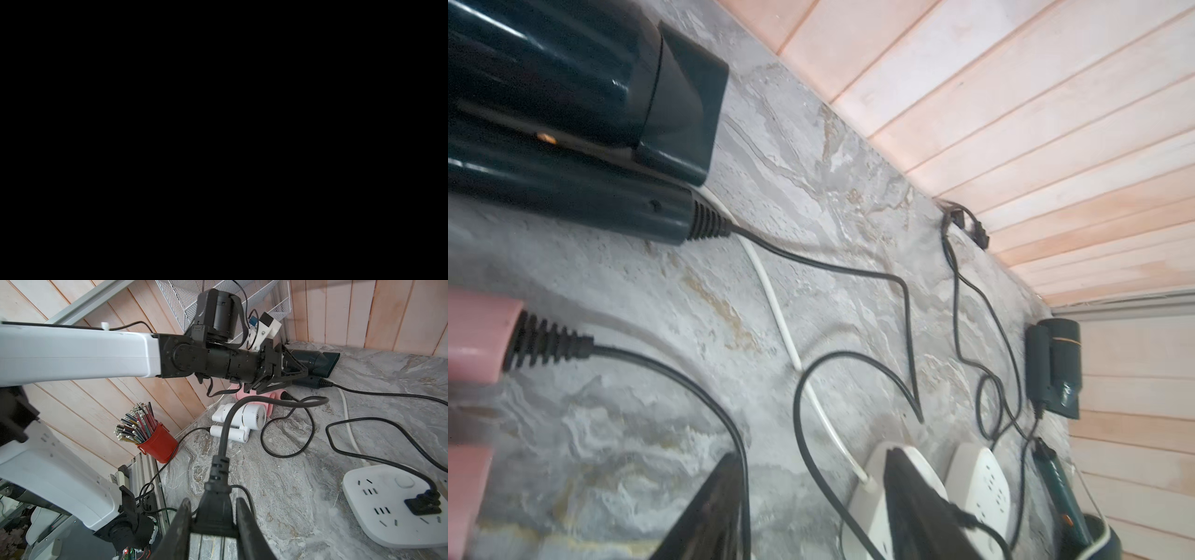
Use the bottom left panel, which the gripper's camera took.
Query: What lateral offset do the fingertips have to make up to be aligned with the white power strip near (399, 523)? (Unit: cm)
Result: 24.3 right
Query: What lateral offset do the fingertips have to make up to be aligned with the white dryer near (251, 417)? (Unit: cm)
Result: 9.3 right
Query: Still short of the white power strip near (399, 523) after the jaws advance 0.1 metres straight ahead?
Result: No
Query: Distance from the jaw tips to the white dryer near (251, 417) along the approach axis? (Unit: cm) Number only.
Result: 30.3
